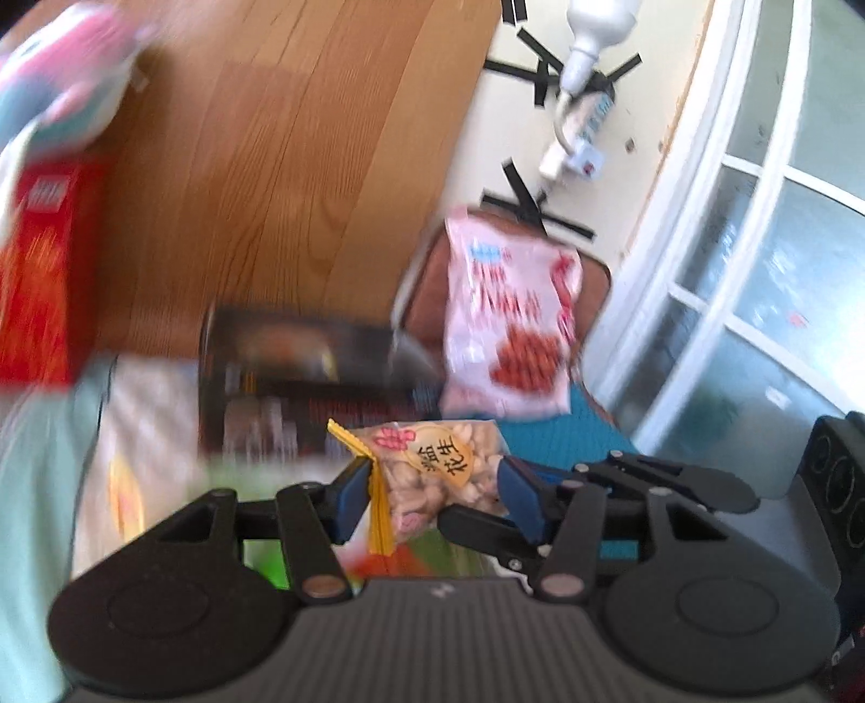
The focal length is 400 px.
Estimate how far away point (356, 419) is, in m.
0.313
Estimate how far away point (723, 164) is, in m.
0.526
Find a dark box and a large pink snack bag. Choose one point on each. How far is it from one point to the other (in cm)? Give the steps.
Dark box: pixel (274, 374), depth ≈ 26.3 cm
Large pink snack bag: pixel (512, 289), depth ≈ 46.0 cm
Offset across the image ≈ 22.1 cm
Depth offset = 46.0 − 26.3 = 19.7 cm
Total distance = √(offset across the image² + depth offset²) = √(22.1² + 19.7²) = 29.6 cm
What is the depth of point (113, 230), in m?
0.282
